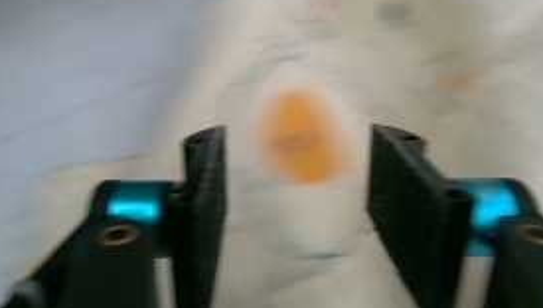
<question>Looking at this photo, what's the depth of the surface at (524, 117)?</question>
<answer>19.0 cm.</answer>
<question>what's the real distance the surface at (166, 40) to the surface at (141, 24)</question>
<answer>1.9 cm.</answer>
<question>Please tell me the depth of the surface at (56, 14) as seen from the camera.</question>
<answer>21.9 cm.</answer>
